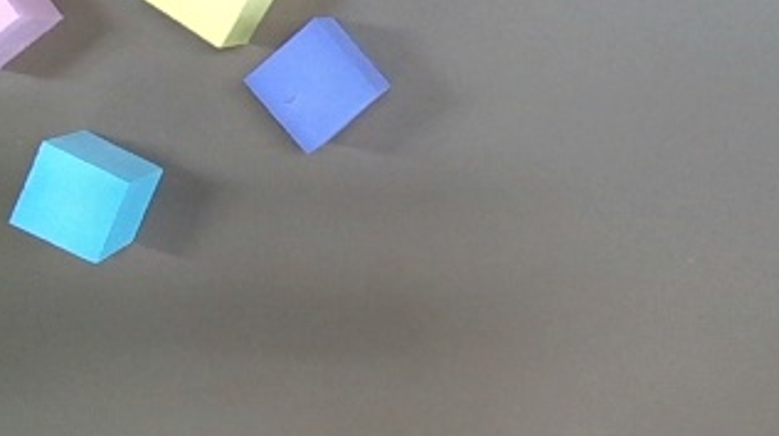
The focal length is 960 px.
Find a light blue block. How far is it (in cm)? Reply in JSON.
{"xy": [89, 188], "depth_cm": 59.9}
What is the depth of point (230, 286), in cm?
66.9
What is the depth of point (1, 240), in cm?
66.7
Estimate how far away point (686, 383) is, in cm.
67.2
